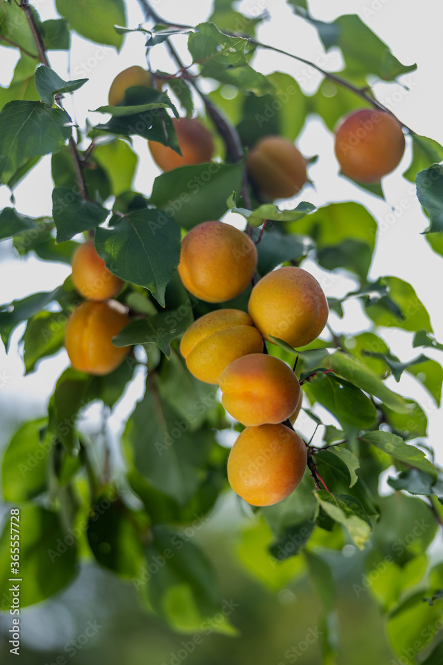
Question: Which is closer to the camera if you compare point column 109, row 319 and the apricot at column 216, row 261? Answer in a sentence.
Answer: Point column 109, row 319 and the apricot at column 216, row 261 differ in depth, and the closer of them is the apricot at column 216, row 261.

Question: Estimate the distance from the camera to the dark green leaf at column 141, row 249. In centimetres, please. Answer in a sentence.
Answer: The dark green leaf at column 141, row 249 lies at roughly 34.0 cm from the camera.

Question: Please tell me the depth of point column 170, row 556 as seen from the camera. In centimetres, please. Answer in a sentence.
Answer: Judging by eye, point column 170, row 556 is 49.6 cm from the camera.

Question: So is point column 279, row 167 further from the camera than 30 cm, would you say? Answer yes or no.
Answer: Yes.

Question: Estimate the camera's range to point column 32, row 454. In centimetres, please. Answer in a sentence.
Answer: Seen from the camera, point column 32, row 454 lies at a depth of 50.1 cm.

